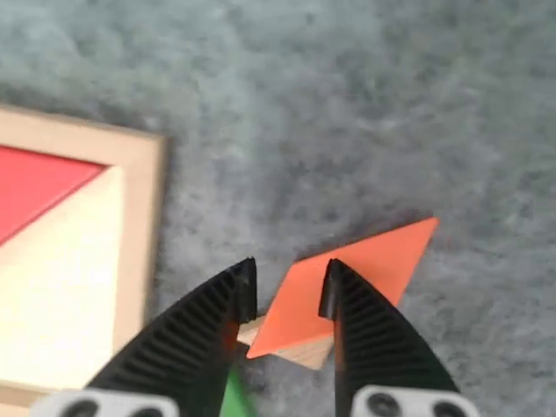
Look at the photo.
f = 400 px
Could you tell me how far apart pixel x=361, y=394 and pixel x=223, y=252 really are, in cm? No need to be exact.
It comes to 7 cm.
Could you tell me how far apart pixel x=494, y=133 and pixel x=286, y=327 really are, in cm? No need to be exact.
It comes to 9 cm.
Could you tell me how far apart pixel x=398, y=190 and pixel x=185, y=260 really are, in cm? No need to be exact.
It comes to 8 cm.
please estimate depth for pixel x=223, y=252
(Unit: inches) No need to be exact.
The camera is 5 in from pixel x=223, y=252.
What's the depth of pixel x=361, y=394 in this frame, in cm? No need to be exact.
Its depth is about 7 cm.
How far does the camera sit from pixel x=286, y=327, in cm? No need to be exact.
Maybe 13 cm.
